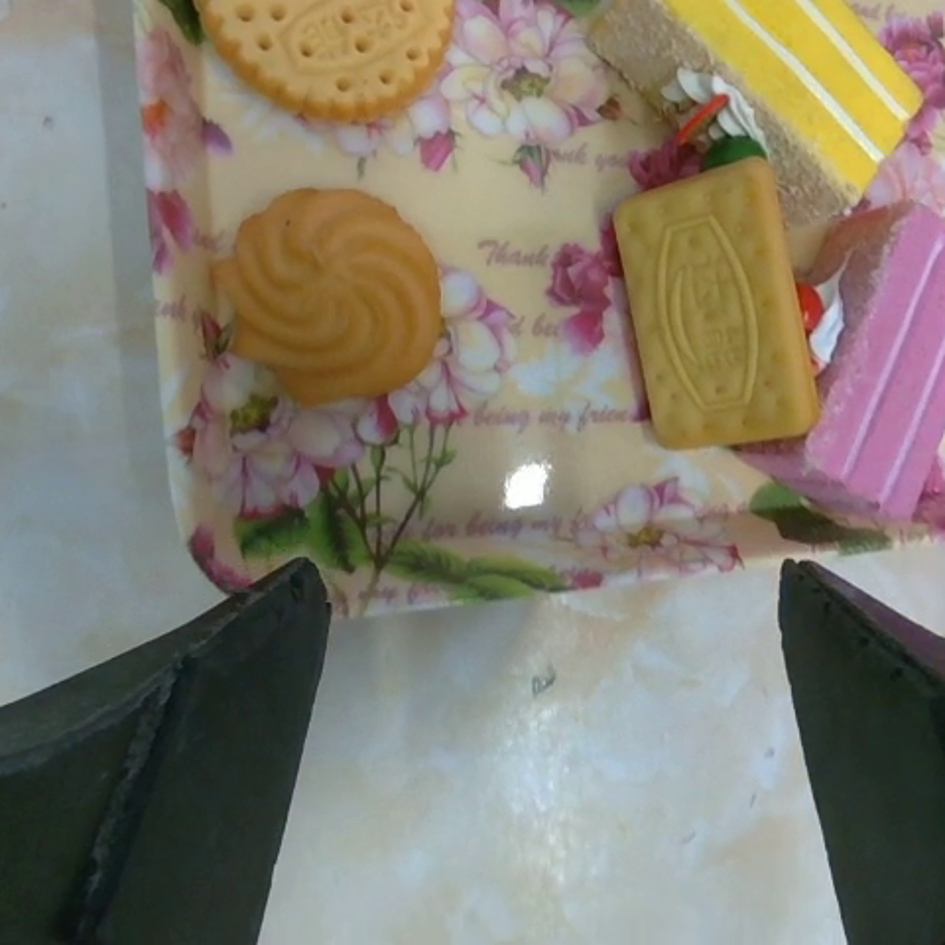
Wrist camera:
[request] If the camera panned left, would the swirl cookie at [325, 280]'s distance from the centre of the view grow?
[reply] no
[request] If this image were projected onto a see-through screen, is the swirl cookie on the left or right for viewers on the projector's side?
[reply] left
[request] Which side of centre would the rectangular biscuit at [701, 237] appear on in a copy of this photo wrongly mirrored left-to-right twice, right or left?
[reply] right
[request] If the robot shifts sideways to the camera's left, does it go toward or away from the rectangular biscuit?
[reply] away from
